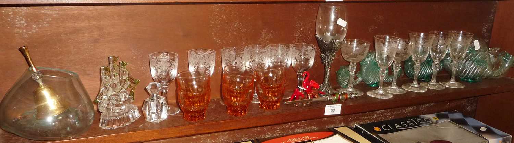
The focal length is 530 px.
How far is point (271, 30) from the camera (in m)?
1.25
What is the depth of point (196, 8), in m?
1.15
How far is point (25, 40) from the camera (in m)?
1.05
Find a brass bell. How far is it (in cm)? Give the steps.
Pixel: (44, 92)
Endpoints: (22, 47), (54, 115)
Size in pixels = √((54 − 22)² + (115 − 47)²) = 75 px
True size ≈ 14.5 cm
Depth = focal length × true size ÷ size in pixels = 530 × 14.5 ÷ 75 = 102.5 cm
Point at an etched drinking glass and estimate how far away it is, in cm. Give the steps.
Pixel: (384, 61)
Endpoints: (379, 98), (387, 35)
Size in pixels = √((387 − 379)² + (98 − 35)²) = 64 px
True size ≈ 14.9 cm
Depth = focal length × true size ÷ size in pixels = 530 × 14.9 ÷ 64 = 123.4 cm
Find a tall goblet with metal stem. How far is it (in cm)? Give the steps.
Pixel: (330, 36)
Endpoints: (325, 92), (333, 3)
Size in pixels = √((333 − 325)² + (92 − 3)²) = 89 px
True size ≈ 20.8 cm
Depth = focal length × true size ÷ size in pixels = 530 × 20.8 ÷ 89 = 123.9 cm
